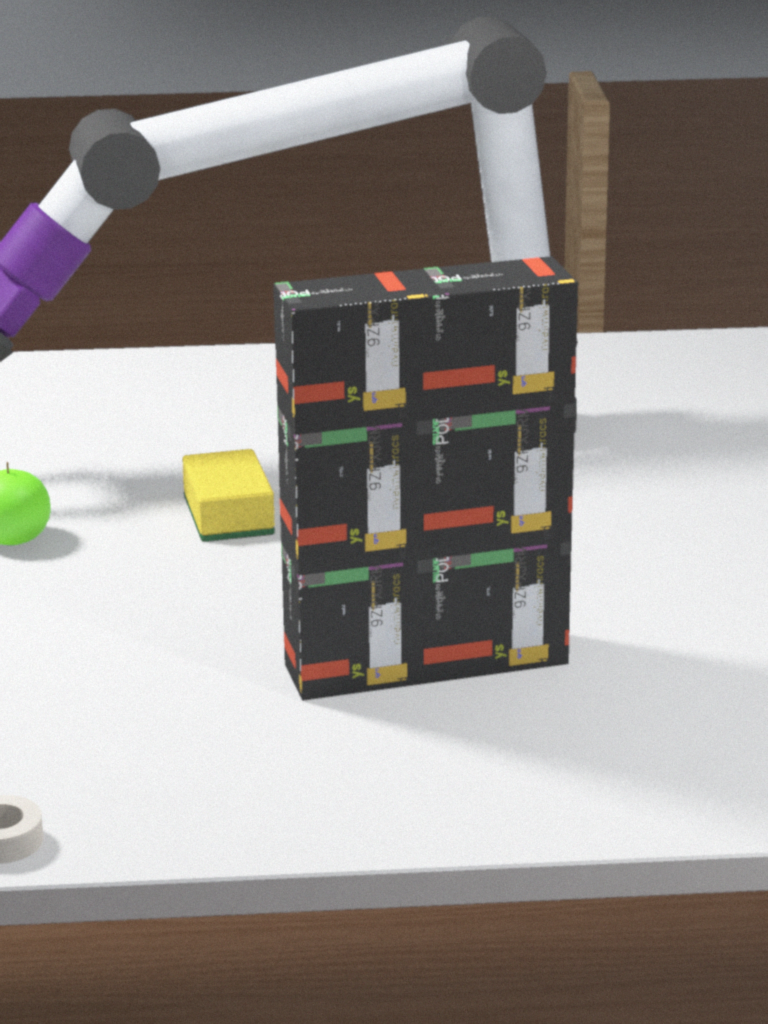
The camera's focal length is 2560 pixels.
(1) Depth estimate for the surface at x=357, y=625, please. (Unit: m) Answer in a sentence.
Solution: The surface at x=357, y=625 lies at roughly 1.85 meters from the camera.
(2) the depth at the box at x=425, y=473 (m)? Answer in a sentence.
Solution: Looking through the camera, the box at x=425, y=473 is about 1.82 meters away.
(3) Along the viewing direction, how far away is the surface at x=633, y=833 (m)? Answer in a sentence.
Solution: The range from the camera to the surface at x=633, y=833 is 1.70 meters.
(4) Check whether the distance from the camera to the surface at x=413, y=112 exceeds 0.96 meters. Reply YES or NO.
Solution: YES
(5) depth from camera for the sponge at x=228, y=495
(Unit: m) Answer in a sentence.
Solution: The image puts the sponge at x=228, y=495 at a depth of 2.10 meters.
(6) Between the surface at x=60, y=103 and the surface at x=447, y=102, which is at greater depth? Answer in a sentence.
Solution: Between the surface at x=60, y=103 and the surface at x=447, y=102, the object deeper in the scene is the surface at x=60, y=103.
